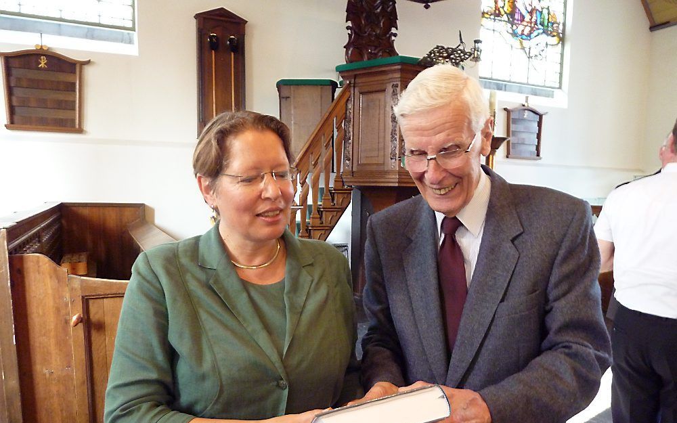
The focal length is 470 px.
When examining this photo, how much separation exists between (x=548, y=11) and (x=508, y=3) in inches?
34.1

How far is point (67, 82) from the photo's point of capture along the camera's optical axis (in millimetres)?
5207

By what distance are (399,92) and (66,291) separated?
128 inches

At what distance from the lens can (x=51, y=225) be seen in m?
4.36

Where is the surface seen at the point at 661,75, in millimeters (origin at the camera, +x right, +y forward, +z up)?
(6338, 9211, 2674)

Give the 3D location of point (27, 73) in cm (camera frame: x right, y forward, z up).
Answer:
(-336, 506, 149)

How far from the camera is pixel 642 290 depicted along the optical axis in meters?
2.00

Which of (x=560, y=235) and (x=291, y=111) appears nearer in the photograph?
(x=560, y=235)

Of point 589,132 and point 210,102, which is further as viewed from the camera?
point 589,132

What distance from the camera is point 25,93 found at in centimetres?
506

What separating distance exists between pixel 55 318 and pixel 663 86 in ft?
35.4

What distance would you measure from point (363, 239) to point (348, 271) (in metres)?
4.22

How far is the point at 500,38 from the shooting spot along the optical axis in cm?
812

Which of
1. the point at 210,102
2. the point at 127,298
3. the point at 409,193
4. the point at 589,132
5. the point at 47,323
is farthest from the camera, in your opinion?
the point at 589,132

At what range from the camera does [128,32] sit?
5629 millimetres

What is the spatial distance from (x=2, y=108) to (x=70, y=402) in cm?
407

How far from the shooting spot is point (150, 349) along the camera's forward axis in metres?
1.10

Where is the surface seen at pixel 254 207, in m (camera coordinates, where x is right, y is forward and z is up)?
(-0.22, 1.22, 0.01)

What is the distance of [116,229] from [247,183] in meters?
4.85

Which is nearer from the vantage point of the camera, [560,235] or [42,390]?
[560,235]

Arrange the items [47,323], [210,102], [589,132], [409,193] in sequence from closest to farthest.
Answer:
1. [47,323]
2. [409,193]
3. [210,102]
4. [589,132]

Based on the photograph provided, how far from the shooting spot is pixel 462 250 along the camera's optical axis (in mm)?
1286

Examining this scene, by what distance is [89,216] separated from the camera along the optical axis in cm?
536
